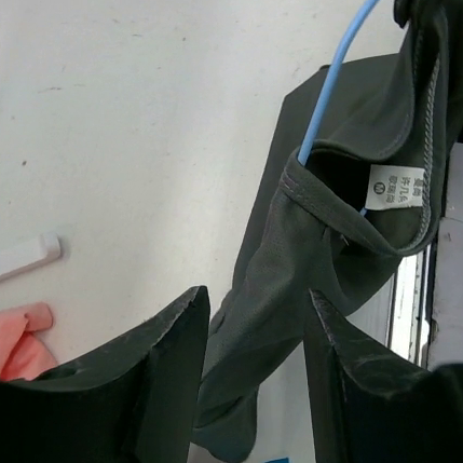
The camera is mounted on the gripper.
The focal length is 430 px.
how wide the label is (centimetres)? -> 2.9 cm
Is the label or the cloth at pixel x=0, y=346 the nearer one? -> The label
